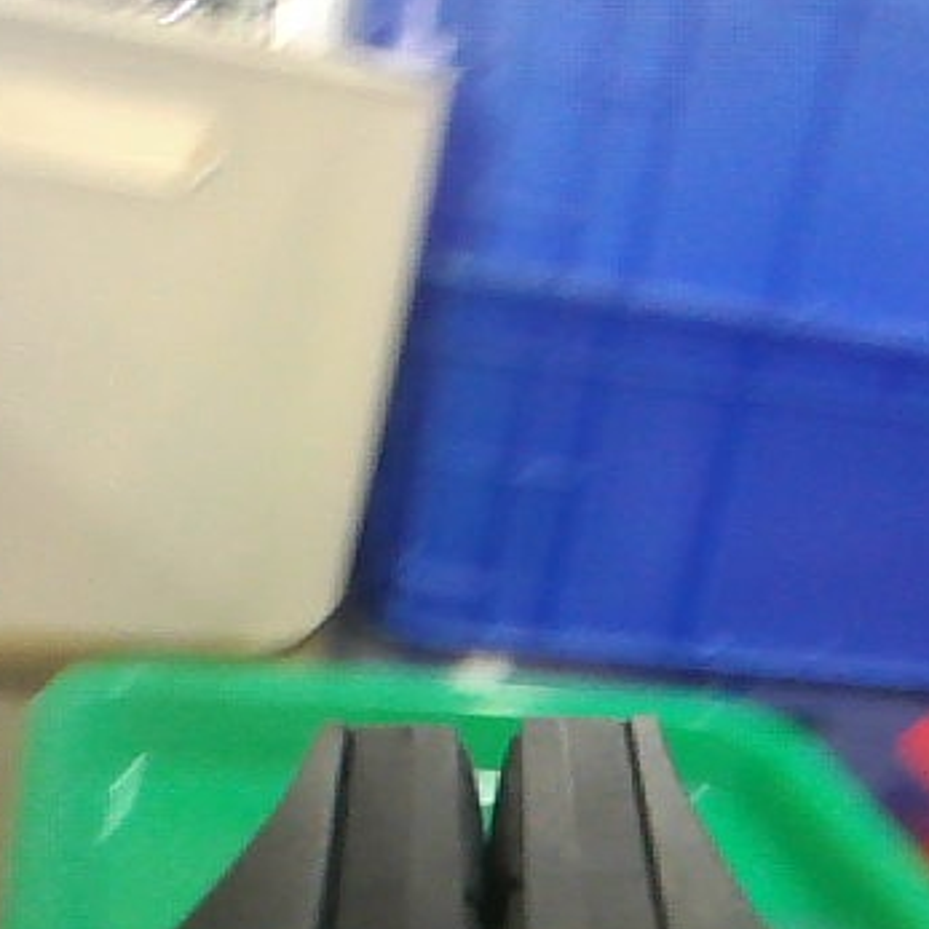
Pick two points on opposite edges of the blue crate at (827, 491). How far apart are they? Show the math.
Physical size ≈ 16.2 cm
Endpoints: (801, 672), (852, 326)
Apparent size = √((852 − 801)² + (672 − 326)²) = 350 px
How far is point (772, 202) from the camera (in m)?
0.526
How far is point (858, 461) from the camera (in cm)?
57.8
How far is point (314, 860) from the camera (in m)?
0.089
